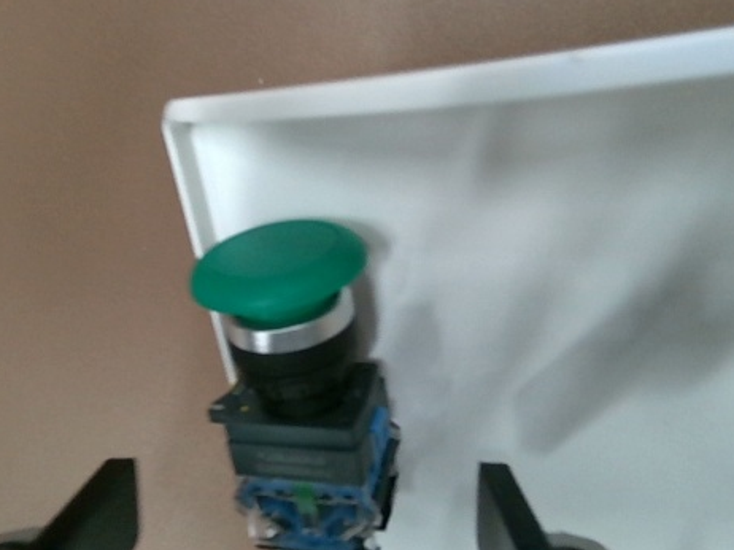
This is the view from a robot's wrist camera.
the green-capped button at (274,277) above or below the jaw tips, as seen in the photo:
above
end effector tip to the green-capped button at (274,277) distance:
5.7cm
